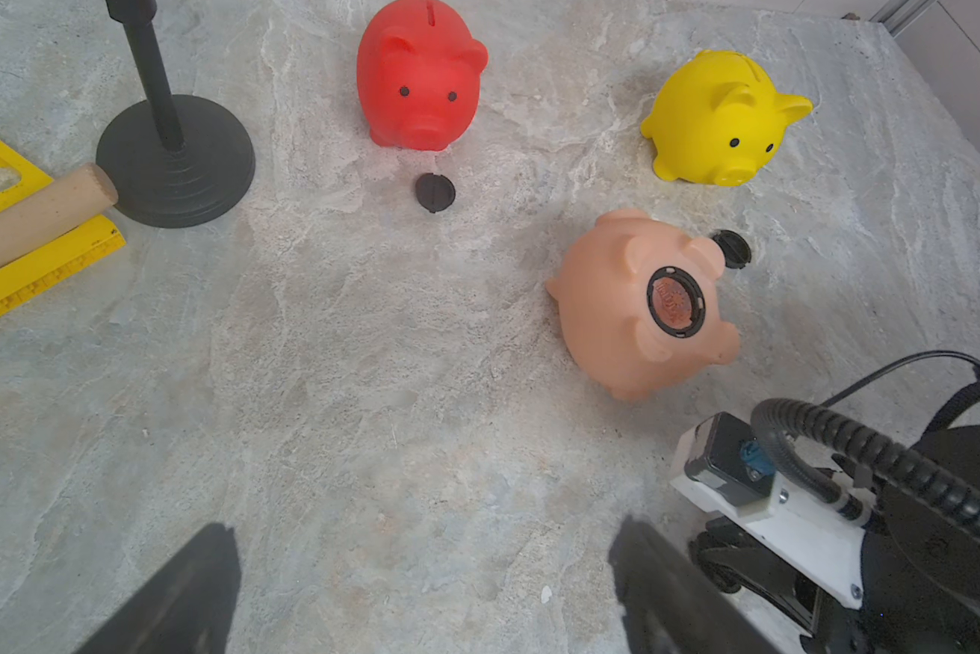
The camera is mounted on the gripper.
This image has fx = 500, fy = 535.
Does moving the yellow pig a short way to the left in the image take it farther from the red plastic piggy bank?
No
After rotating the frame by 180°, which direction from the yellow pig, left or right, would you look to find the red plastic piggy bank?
Right
